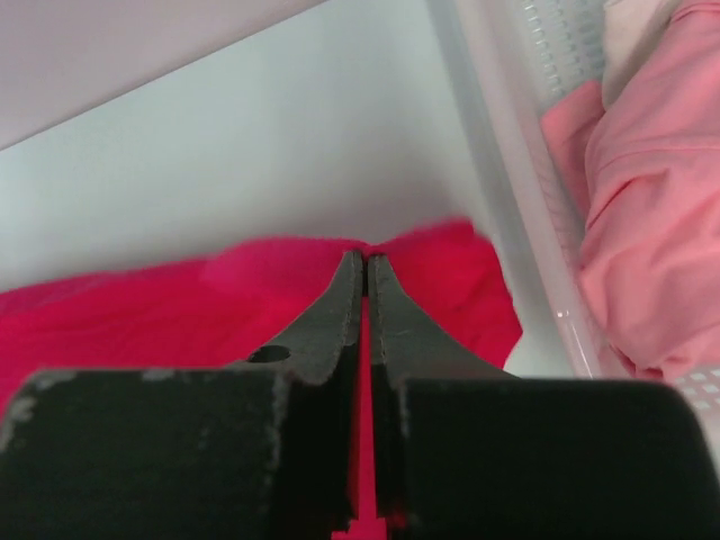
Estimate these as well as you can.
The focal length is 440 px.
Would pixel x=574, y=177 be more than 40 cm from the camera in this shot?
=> No
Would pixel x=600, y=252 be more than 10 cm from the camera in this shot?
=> Yes
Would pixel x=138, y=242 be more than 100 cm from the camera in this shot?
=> No
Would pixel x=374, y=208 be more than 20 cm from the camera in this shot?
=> Yes
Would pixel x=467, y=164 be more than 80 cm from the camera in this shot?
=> No
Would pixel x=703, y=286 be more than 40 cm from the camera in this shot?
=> No
